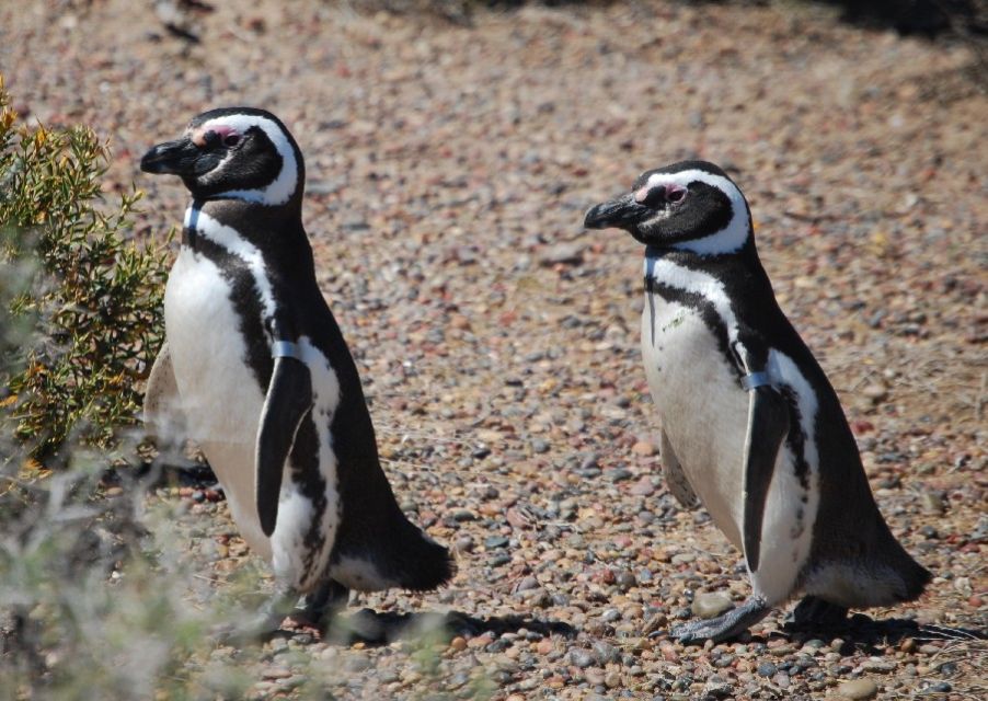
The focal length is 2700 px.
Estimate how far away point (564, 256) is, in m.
12.828
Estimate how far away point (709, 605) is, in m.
7.895
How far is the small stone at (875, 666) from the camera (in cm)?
728.9
